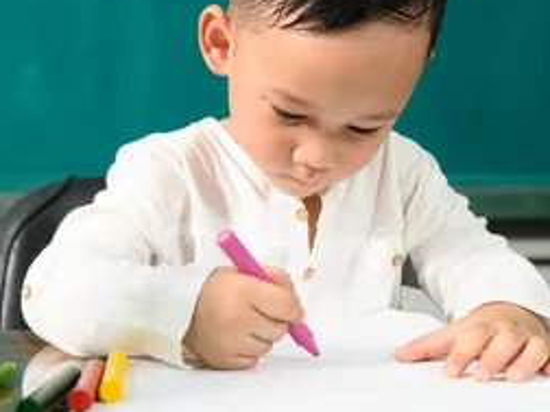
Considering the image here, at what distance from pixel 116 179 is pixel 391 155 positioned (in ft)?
0.89

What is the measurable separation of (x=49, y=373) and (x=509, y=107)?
961mm

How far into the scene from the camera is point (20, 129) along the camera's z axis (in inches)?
65.0

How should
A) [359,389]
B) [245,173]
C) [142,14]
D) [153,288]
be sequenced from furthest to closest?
[142,14]
[245,173]
[153,288]
[359,389]

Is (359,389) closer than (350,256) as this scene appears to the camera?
Yes

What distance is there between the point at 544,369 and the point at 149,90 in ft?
3.00

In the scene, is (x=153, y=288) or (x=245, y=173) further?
(x=245, y=173)

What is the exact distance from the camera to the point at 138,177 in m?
1.15

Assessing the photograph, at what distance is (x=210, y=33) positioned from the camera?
1112mm

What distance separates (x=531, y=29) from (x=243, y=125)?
71 cm

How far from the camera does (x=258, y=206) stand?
1.17m

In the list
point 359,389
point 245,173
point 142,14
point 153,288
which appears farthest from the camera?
point 142,14

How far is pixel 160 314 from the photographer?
880mm

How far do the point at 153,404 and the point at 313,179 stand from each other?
14.9 inches

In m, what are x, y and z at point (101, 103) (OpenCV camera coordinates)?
(-0.23, -0.13, 1.65)

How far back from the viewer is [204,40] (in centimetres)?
112

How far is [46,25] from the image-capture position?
1637 mm

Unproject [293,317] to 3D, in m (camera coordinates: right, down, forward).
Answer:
(0.01, 0.07, 0.85)

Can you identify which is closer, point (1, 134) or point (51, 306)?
point (51, 306)

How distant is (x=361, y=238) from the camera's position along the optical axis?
121 cm

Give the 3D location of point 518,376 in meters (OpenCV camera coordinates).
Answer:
(0.15, 0.11, 0.80)

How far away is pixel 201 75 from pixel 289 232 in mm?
516

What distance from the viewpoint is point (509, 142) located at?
1662mm
